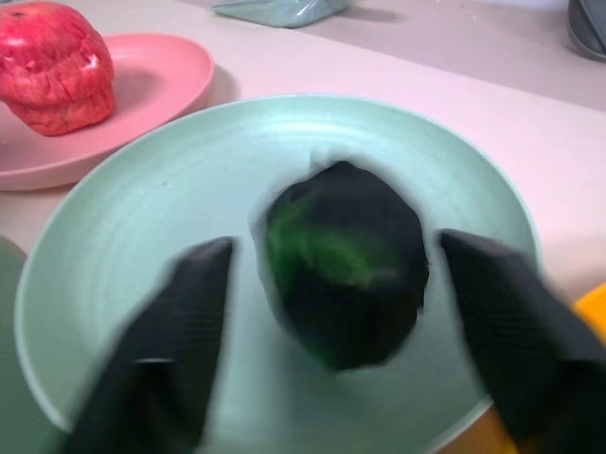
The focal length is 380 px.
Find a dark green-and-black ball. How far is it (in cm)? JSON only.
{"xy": [342, 265], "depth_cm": 8.1}
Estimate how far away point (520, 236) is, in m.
0.14
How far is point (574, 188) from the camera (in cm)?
18.7
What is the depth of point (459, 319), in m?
0.09
